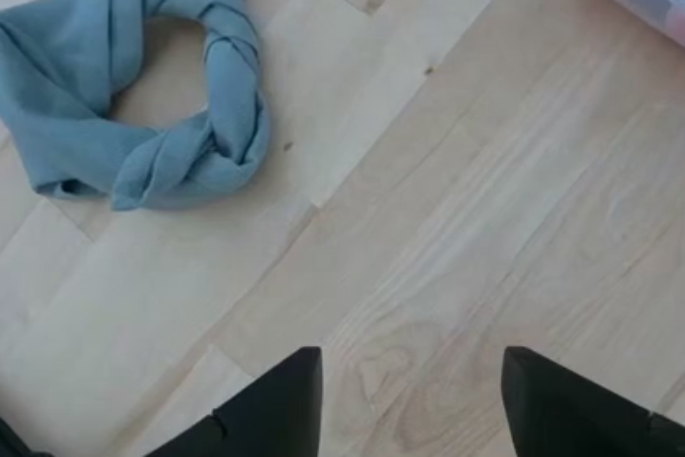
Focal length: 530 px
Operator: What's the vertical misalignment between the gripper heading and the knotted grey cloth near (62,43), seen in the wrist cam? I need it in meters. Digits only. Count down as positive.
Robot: -0.082
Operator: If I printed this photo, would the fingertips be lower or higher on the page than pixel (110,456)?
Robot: higher
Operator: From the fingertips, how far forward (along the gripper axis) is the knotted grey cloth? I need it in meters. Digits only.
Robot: 0.215
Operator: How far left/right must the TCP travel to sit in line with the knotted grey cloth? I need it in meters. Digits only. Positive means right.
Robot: -0.178
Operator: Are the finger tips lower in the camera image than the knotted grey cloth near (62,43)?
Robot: yes
